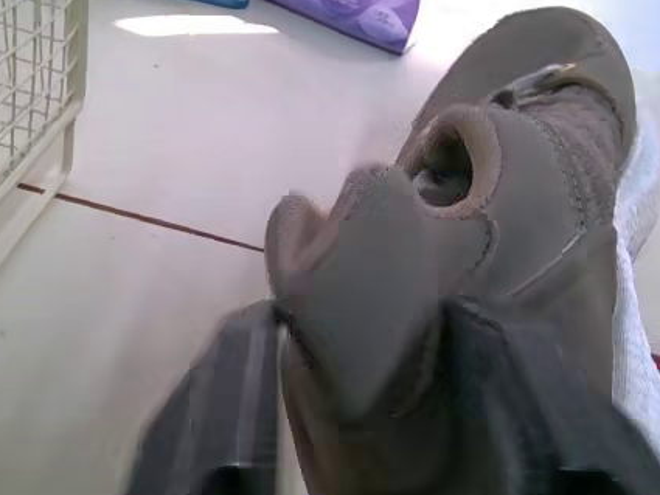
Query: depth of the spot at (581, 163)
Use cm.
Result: 12 centimeters
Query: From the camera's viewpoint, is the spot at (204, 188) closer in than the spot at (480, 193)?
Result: No
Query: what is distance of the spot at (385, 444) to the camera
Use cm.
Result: 9 centimeters
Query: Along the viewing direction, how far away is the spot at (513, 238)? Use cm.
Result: 11 centimeters
